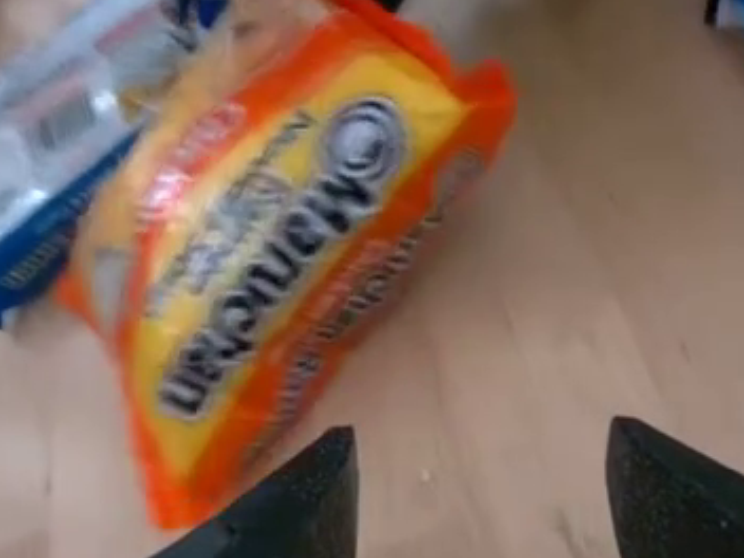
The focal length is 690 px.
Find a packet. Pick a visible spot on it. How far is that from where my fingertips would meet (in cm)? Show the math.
Where the fingertips would meet: at (485, 457), depth ≈ 10.9 cm
Packet: at (324, 134), depth ≈ 17.6 cm
Ahead = object depth − fingertip depth = 17.6 − 10.9 = 6.7 cm
Right of the fingertips ≈ -3.5 cm
Down from the fingertips ≈ -7.2 cm
Straight-line distance = √(ahead² + right² + down²) = √(6.7² + (-3.5)² + (-7.2)²) = 10.4 cm
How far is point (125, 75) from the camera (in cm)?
24.3
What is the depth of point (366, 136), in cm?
17.2
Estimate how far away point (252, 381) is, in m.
0.19
